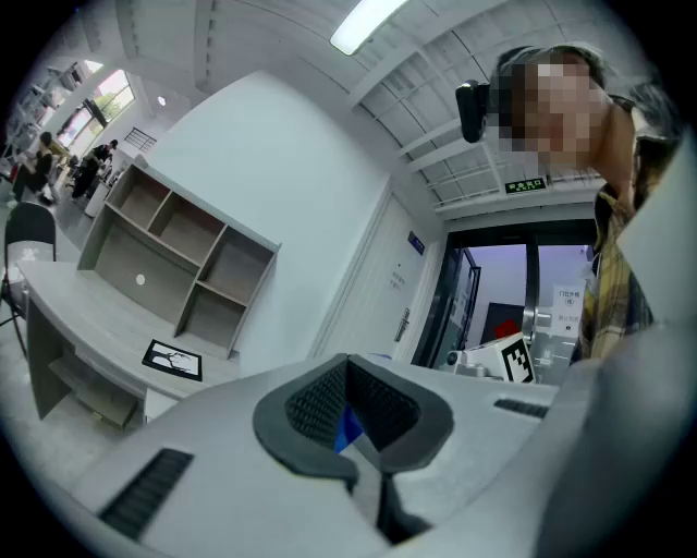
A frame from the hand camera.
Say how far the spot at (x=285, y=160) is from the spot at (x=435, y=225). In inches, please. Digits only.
68.1

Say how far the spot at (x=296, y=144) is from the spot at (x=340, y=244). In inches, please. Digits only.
28.9

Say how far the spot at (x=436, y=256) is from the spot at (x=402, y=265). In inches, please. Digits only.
25.5

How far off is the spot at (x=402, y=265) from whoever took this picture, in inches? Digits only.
59.3

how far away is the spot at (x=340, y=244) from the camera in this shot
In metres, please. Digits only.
1.079

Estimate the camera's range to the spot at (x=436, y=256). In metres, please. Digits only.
1.825

